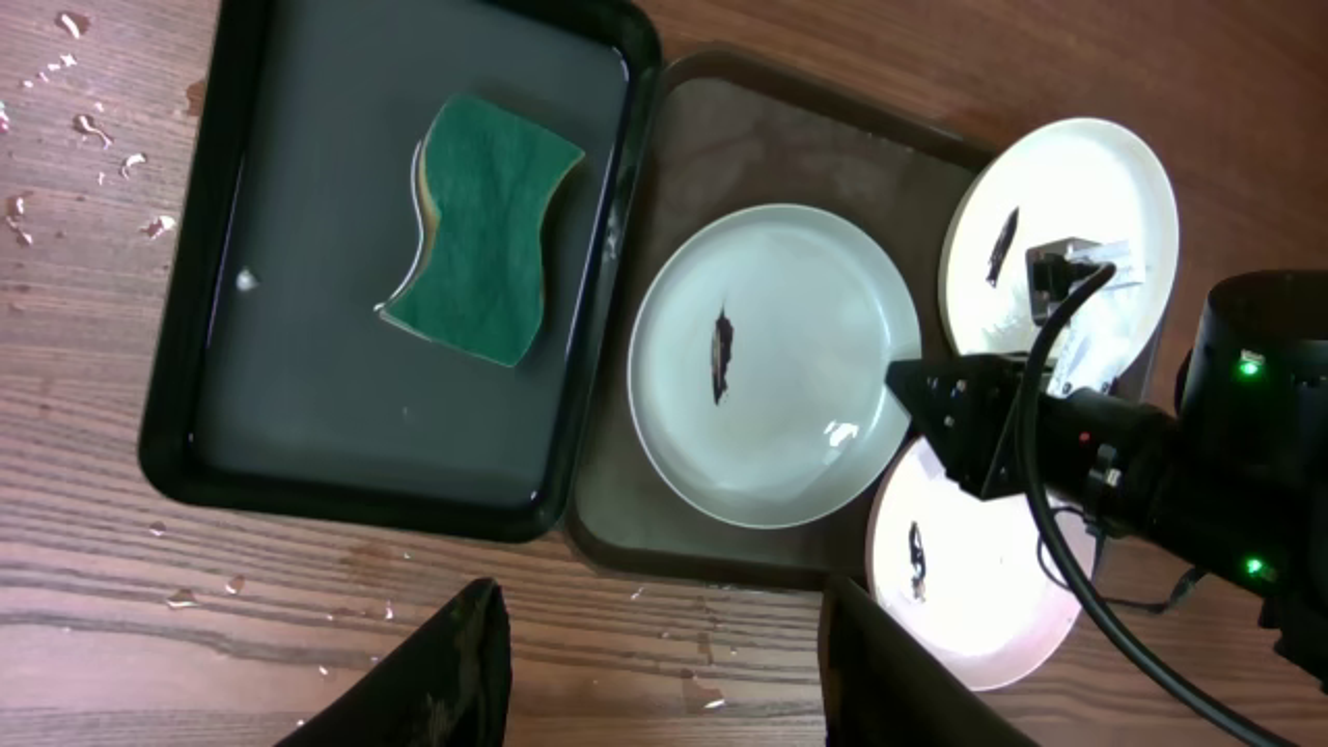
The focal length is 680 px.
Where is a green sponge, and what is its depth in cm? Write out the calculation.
Pixel: (494, 162)
Edges: (451, 345), (510, 113)
Span in the image = sqrt((510 - 451)**2 + (345 - 113)**2) = 239 px
Real span ~ 11.3 cm
Distance = focal length * real span / span in the image = 680 * 11.3 / 239 = 32.2 cm
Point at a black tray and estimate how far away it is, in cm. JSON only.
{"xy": [324, 418], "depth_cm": 33.3}
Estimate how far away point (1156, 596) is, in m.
0.52
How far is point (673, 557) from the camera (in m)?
0.40
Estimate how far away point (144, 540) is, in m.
0.32
